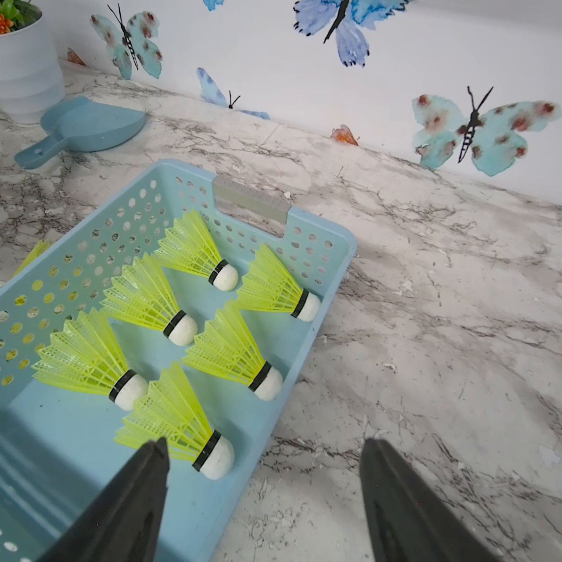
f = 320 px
1. How far does the hand have to reach forward to get level with the shuttlecock at <167, 413> (centimetres)?
approx. 10.4 cm
2. The shuttlecock at <167, 413> on the left side of the tool?
yep
